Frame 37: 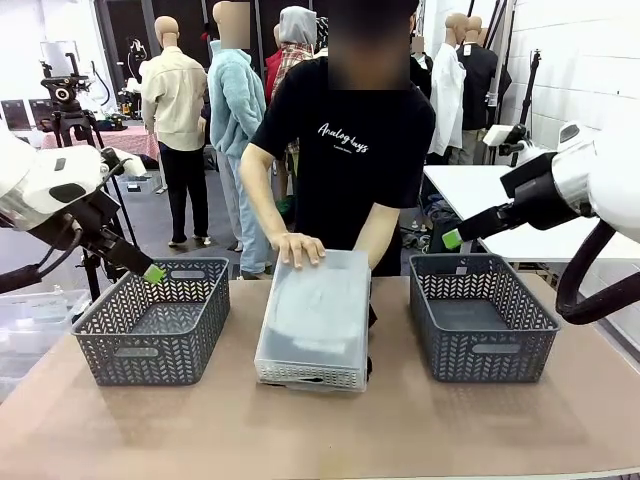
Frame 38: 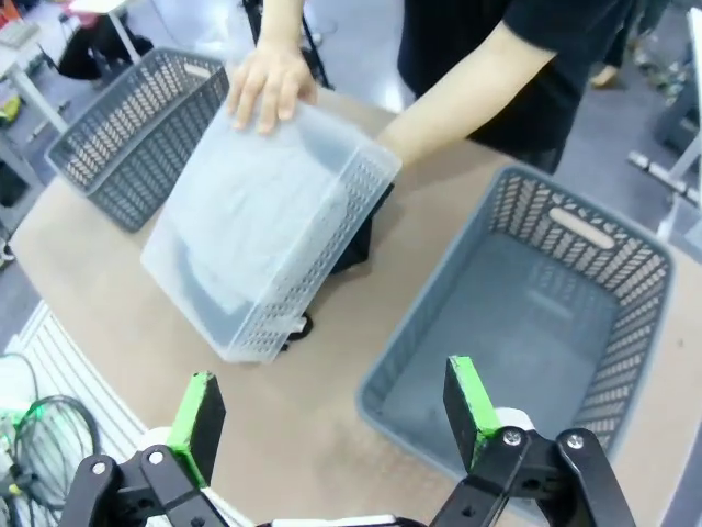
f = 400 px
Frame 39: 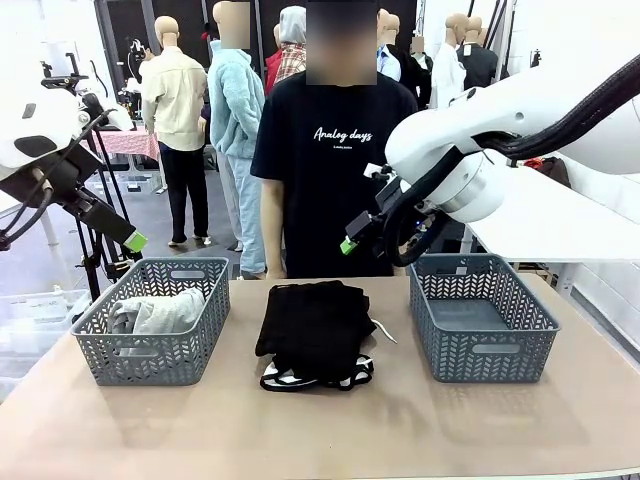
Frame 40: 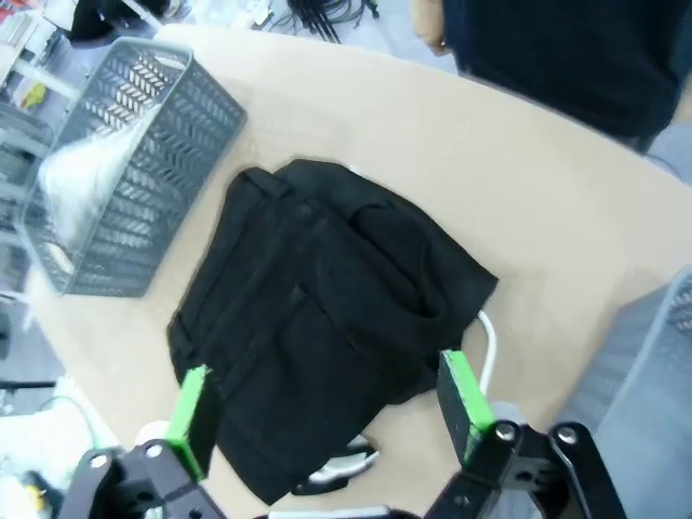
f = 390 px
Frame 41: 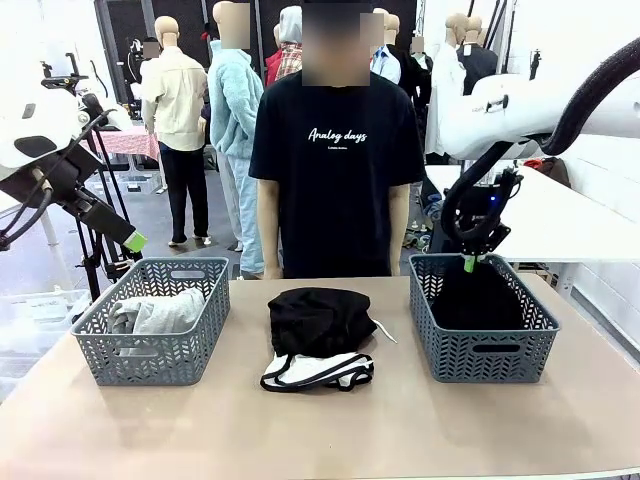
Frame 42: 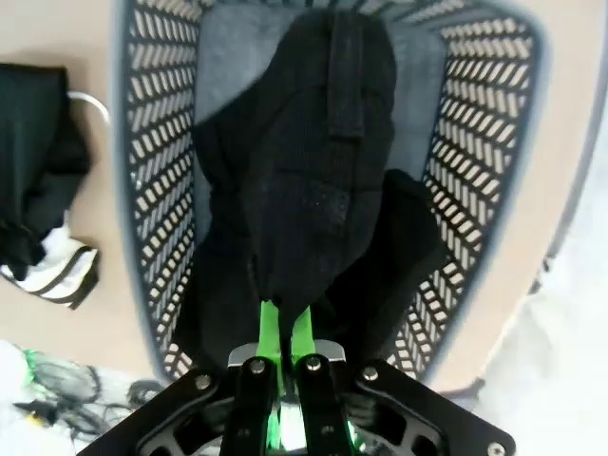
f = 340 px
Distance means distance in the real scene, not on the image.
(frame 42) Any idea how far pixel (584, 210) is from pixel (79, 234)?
1.660 meters
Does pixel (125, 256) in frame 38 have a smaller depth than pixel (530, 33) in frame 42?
no
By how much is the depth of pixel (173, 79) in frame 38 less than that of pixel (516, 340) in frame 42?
0.745 meters
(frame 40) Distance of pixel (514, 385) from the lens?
0.303 meters
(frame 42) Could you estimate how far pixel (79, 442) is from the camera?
0.818 meters
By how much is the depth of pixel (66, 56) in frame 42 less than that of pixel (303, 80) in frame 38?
0.169 meters
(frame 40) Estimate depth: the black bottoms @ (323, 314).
0.278 meters
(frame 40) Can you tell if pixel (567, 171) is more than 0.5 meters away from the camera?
no
